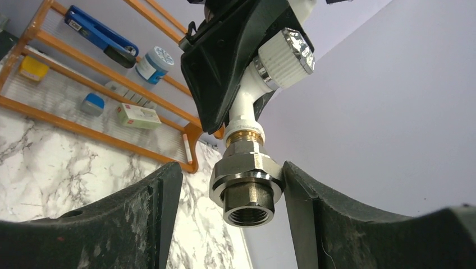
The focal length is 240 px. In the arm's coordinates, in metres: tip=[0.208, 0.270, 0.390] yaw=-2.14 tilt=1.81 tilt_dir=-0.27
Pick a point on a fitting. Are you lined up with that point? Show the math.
Fitting: pixel (247, 182)
Where the gripper would land if it went straight down: below the image
Error right in the image: about -0.001 m
Error up in the image: about -0.026 m, ignoring height (the point only appears above the landing spot because of the viewpoint)
Image right, in the arm's axes = (cos(yaw), sin(yaw)) = (cos(-2.14), sin(-2.14)) = (-0.539, -0.842)
Image up, in the arm's axes = (-sin(yaw), cos(yaw)) = (0.842, -0.539)
Move = error right * image right + error up * image up = -0.001 * (-0.539, -0.842) + (-0.026) * (0.842, -0.539) = (-0.021, 0.015) m
Goal = tip + move = (0.208, 0.270) + (-0.021, 0.015) = (0.187, 0.285) m
Distance to move = sqrt((-0.021)^2 + 0.015^2) = 0.026 m
Lined up (within 0.02 m)? 0.026 >= 0.02, so no
